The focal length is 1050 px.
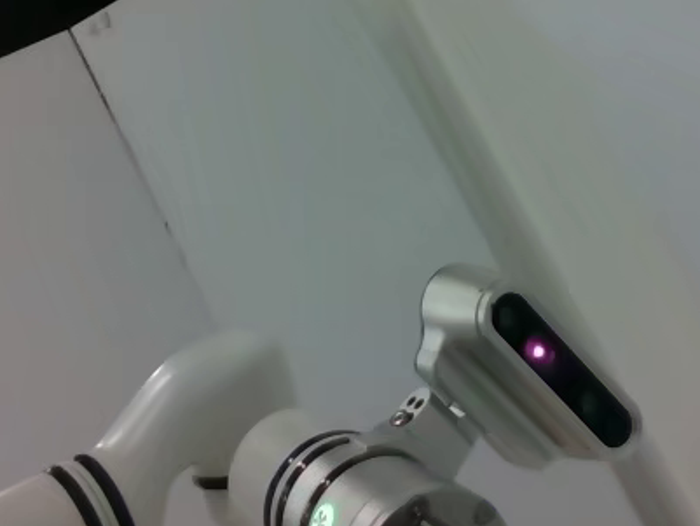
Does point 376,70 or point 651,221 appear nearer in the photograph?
point 651,221

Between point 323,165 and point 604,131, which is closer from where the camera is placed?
point 604,131

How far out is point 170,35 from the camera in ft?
4.199

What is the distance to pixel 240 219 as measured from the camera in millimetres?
1259

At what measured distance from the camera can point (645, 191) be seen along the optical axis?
0.787m

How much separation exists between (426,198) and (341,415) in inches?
10.53

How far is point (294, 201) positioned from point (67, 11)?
2.111 meters

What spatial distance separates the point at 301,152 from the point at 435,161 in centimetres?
16.2

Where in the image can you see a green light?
[322, 525]

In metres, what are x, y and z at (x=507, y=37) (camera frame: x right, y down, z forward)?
(0.132, -0.190, 0.878)

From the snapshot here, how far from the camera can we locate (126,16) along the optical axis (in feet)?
4.255

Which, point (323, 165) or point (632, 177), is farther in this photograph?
point (323, 165)

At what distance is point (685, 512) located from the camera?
1.043 metres

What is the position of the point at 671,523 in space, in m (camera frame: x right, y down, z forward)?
(0.332, 0.269, 1.095)

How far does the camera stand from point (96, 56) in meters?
1.311

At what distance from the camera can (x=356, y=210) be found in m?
1.212

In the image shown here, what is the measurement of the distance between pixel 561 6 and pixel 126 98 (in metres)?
0.687

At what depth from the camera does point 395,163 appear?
3.924 feet
